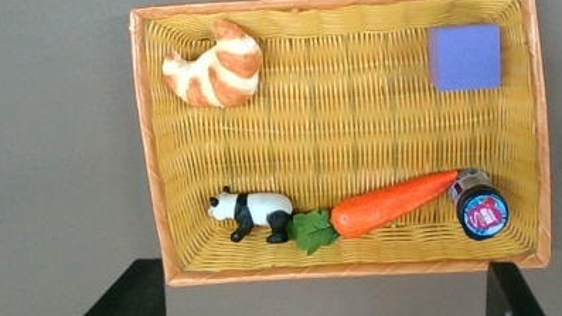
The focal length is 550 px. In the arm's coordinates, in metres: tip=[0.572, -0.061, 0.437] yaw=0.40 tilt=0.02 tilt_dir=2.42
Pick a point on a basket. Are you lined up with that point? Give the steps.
Basket: at (344, 119)
Spot straight below the gripper: (354, 115)
Error right in the image ≈ -0.010 m
Error up in the image ≈ -0.004 m
Image right, in the arm's axes = (cos(yaw), sin(yaw)) = (cos(0.40), sin(0.40)) = (0.921, 0.389)
Image up, in the arm's axes = (-sin(yaw), cos(yaw)) = (-0.389, 0.921)
Move = error right · image right + error up · image up = -0.010 · (0.921, 0.389) + (-0.004) · (-0.389, 0.921) = (-0.008, -0.008) m
Target = tip + move = (0.572, -0.061) + (-0.008, -0.008) = (0.564, -0.069) m
Length of the move = √((-0.008)² + (-0.008)²) = 0.011 m
Lined up (within 0.02 m)? 0.011 < 0.02, so yes
